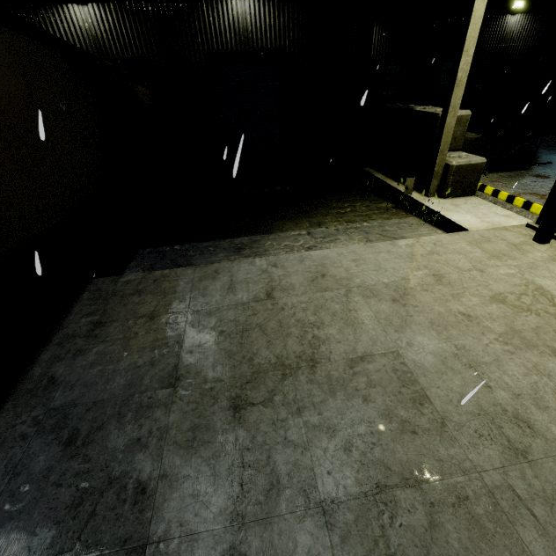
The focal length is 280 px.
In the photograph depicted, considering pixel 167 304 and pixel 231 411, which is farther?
pixel 167 304

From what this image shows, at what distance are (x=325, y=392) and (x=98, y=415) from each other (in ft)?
7.40

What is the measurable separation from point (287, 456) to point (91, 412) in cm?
199

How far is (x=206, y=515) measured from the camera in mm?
2080

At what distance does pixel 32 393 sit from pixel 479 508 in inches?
167

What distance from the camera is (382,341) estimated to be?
334cm

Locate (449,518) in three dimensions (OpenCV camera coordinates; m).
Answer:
(1.20, 1.69, 1.98)

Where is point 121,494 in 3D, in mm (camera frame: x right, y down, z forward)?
(-1227, 1701, 2218)

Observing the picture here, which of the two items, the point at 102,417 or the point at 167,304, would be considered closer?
the point at 102,417

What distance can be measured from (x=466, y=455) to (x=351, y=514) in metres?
1.08

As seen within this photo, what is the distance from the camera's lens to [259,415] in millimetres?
2681

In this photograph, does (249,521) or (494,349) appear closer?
(249,521)

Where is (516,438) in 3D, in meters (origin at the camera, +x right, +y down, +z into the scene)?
(2.02, 1.36, 2.38)

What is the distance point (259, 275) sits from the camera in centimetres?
465

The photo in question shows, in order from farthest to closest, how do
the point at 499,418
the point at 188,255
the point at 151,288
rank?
the point at 188,255, the point at 151,288, the point at 499,418

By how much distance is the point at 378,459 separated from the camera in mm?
2312

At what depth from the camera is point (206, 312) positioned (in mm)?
3963

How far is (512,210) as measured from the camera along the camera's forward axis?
6.71 metres

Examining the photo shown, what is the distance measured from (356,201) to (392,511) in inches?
343

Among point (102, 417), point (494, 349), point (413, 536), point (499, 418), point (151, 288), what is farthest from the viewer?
point (151, 288)

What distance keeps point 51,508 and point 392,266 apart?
4827mm

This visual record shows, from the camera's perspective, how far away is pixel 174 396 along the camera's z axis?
9.53 feet

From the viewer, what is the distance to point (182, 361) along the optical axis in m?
3.28
